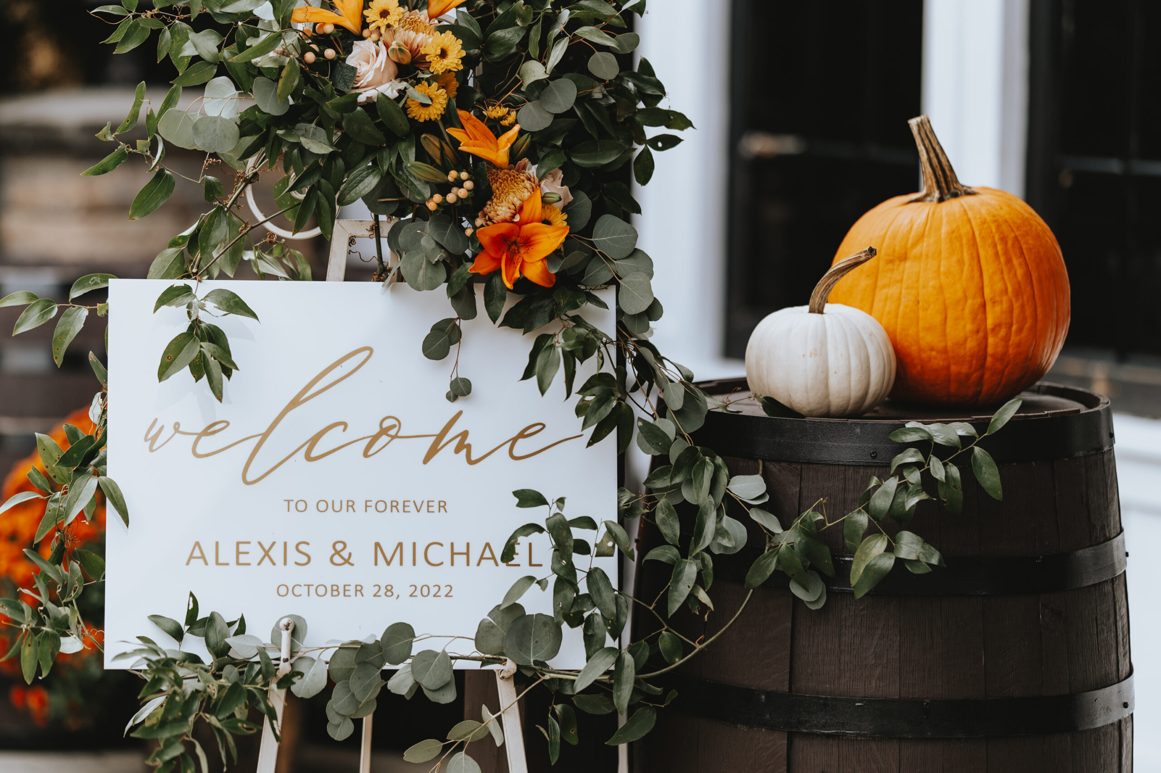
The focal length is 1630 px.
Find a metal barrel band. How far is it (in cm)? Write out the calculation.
Position in the image: (903, 711)
Opposite edges: (674, 707), (1130, 714)
Apparent span = √((1130 - 674)² + (714 - 707)²) = 456 px
True span ≈ 56.3 cm
Distance = focal length × true span / apparent span = 1630 × 56.3 / 456 = 201.2 cm
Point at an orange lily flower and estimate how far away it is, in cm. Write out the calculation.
Position in the image: (520, 246)
Opposite edges: (473, 273), (566, 225)
Apparent span = √((566 - 473)² + (273 - 225)²) = 105 px
True span ≈ 12.4 cm
Distance = focal length × true span / apparent span = 1630 × 12.4 / 105 = 192.5 cm
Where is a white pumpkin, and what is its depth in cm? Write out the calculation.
Position in the image: (822, 354)
Opposite edges: (748, 380), (886, 332)
Apparent span = √((886 - 748)² + (380 - 332)²) = 146 px
True span ≈ 19.0 cm
Distance = focal length × true span / apparent span = 1630 × 19.0 / 146 = 212.1 cm
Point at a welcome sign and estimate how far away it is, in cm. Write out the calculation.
Position in the image: (336, 468)
Opposite edges: (109, 461), (614, 475)
Apparent span = √((614 - 109)² + (475 - 461)²) = 505 px
True span ≈ 63.8 cm
Distance = focal length × true span / apparent span = 1630 × 63.8 / 505 = 205.9 cm
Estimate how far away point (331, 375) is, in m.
2.052
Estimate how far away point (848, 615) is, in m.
1.999
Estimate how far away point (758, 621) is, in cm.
204.0
